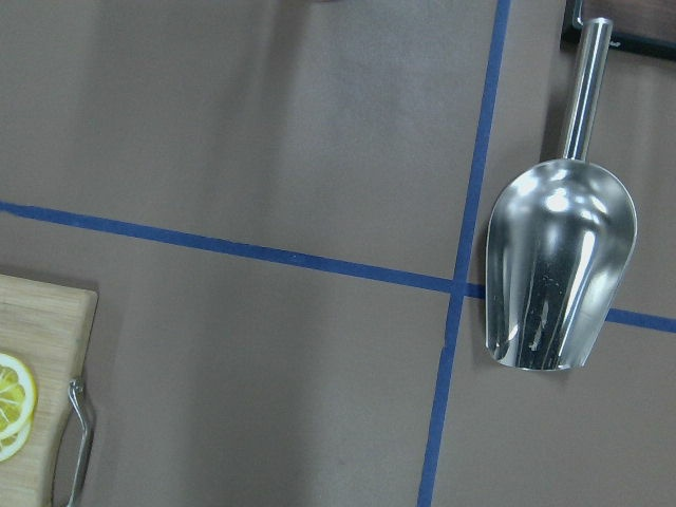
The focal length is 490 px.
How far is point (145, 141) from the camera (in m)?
0.37
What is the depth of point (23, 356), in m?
0.34
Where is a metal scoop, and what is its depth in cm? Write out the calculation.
Position in the image: (562, 229)
Edges: (519, 177), (636, 223)
Size in the image = sqrt((636 - 519)^2 + (223 - 177)^2) = 126 px
True size: about 8.2 cm
Depth = focal length * true size / size in the image = 490 * 8.2 / 126 = 31.9 cm
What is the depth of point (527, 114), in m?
0.37
